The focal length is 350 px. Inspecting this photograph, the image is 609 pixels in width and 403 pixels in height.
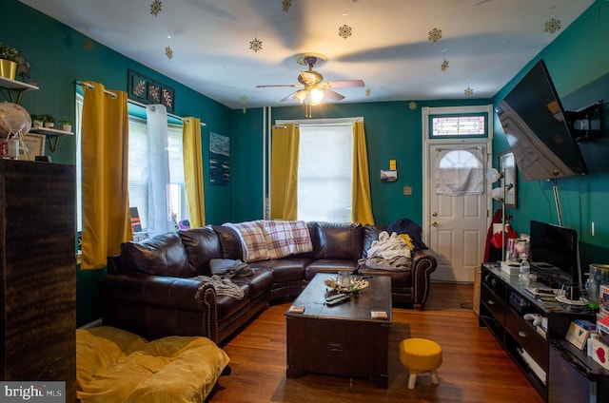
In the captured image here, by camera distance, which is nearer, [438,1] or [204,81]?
[438,1]

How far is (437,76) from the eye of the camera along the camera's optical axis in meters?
3.94

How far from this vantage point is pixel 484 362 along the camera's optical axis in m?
2.65

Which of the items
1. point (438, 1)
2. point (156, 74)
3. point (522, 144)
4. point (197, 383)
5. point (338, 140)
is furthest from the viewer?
point (338, 140)

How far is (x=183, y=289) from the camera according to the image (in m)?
2.59

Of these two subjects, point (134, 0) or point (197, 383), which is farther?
point (134, 0)

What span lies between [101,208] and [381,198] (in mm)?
3586

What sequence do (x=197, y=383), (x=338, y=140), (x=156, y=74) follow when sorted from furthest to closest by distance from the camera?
(x=338, y=140)
(x=156, y=74)
(x=197, y=383)

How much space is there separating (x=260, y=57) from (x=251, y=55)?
87mm

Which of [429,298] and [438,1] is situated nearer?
[438,1]

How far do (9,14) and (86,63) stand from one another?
616 millimetres

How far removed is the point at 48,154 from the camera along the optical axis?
268 centimetres

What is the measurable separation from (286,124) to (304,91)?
1933 mm

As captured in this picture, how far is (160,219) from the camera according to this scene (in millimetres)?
3590

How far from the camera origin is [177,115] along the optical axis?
413 centimetres

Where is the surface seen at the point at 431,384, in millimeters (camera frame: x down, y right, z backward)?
(1229, 852, -2328)

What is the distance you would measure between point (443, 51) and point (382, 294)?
2288 millimetres

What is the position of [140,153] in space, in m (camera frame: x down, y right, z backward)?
(-0.52, -1.77, -3.74)

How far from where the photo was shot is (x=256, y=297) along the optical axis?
345cm

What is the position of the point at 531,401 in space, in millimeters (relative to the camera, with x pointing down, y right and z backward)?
(1237, 1402, -2145)

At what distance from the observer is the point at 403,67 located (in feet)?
11.9

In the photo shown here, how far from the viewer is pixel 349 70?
3.74 m

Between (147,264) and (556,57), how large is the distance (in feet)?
12.9
